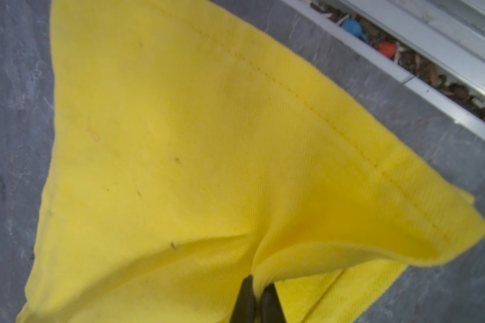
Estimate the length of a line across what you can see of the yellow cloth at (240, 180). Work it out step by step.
Physical size ≈ 23.8 cm
Edge pixels: (47, 180), (444, 180)
Size in the image = 444 - 47 = 397 px
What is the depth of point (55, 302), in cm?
17.0
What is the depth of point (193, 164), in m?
0.107
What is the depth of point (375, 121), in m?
0.090
